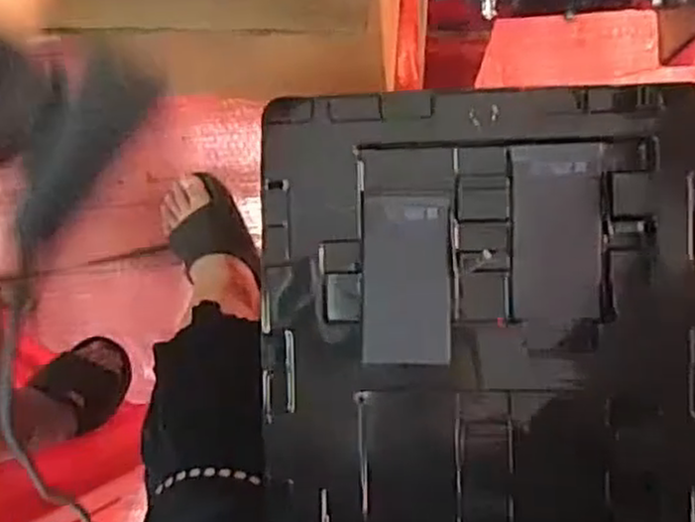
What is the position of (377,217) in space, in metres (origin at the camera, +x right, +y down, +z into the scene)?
(0.015, -0.022, 0.379)

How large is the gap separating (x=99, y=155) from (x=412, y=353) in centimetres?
19.8

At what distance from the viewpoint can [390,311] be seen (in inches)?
14.85

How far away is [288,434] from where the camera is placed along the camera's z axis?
1.226ft

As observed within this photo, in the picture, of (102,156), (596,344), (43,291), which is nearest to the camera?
(102,156)

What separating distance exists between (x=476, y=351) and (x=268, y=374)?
10.7 cm

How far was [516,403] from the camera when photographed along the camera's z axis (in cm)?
38.1

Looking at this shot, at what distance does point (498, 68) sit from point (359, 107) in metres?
0.680

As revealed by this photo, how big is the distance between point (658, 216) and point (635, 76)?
0.671 meters

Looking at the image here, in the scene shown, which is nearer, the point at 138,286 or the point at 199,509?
the point at 199,509

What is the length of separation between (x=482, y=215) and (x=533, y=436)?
114 millimetres

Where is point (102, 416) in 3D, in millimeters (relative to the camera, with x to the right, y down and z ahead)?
(-284, 180, 850)

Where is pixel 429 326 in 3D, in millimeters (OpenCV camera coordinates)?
(41, 33, 377)

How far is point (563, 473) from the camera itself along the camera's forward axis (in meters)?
0.377

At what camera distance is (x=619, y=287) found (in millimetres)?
376

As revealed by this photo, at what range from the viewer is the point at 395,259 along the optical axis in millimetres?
378

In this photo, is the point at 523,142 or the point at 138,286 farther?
the point at 138,286

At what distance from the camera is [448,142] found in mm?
381

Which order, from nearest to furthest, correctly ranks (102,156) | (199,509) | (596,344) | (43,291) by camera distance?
(102,156) < (596,344) < (199,509) < (43,291)

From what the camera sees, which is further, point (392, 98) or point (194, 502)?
point (194, 502)

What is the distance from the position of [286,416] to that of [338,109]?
0.157m

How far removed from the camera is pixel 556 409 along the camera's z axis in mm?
379

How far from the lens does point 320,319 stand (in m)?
0.378
